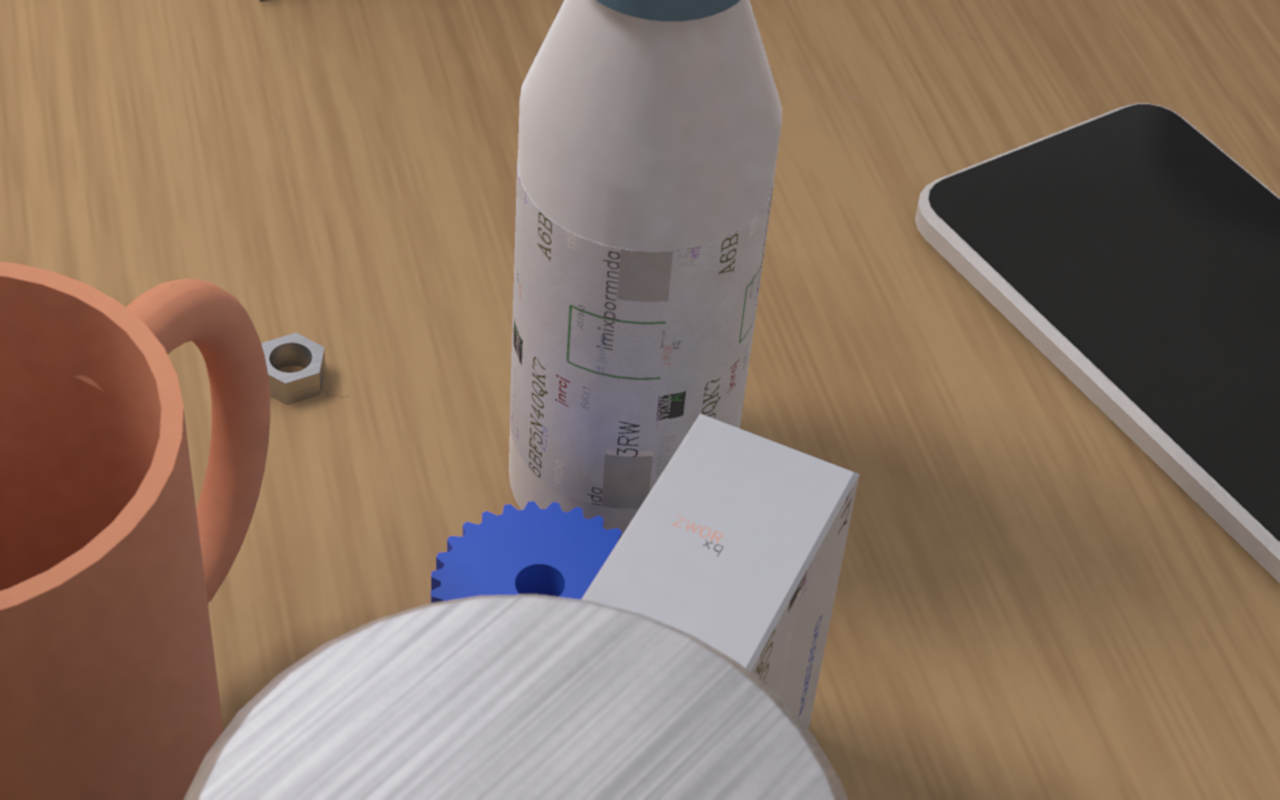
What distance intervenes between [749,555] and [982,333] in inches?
6.20

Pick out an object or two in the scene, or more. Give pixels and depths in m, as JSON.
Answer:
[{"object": "mug", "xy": [139, 585], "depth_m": 0.299}]

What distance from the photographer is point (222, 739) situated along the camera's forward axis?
217mm

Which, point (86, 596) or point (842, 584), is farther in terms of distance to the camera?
point (842, 584)

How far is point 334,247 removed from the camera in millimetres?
491

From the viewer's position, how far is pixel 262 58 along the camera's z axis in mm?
535

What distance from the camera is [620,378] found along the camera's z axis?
1.304 ft

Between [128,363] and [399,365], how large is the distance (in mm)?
147

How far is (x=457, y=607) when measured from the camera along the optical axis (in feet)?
0.751

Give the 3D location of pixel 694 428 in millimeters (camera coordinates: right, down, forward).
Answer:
(9, 5, 361)

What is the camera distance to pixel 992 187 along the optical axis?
0.506 metres

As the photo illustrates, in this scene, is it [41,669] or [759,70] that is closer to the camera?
[41,669]

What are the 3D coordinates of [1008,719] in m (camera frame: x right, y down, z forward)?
(0.069, 0.059, 0.413)

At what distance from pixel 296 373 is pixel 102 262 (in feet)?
0.198

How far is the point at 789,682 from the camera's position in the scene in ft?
1.203

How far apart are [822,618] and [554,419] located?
6.8cm

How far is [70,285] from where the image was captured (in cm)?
32.3

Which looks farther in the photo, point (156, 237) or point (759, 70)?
point (156, 237)
